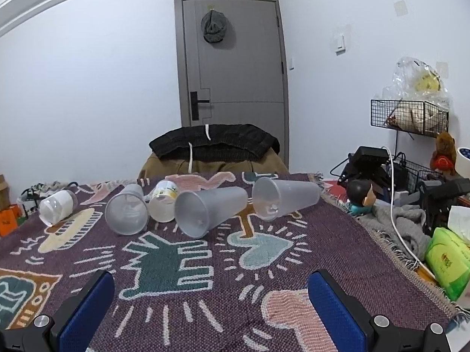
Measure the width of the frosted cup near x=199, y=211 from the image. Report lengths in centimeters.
about 7 cm
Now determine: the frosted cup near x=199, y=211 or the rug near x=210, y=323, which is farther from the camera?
the frosted cup
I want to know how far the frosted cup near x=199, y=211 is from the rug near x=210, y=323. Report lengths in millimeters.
about 198 mm
